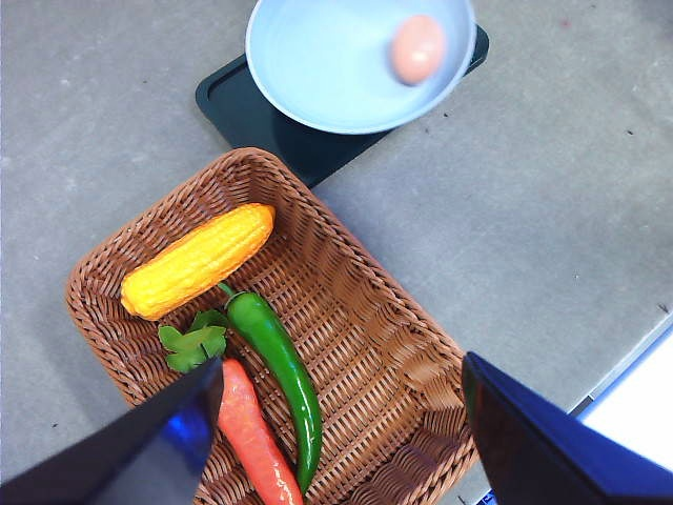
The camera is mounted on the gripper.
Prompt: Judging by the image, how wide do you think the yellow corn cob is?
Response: Around 46 millimetres, I'd say.

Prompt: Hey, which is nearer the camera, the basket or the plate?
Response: Should be the basket.

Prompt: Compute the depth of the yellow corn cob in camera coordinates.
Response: That's 373 millimetres.

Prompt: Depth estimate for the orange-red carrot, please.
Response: The depth is 337 millimetres.

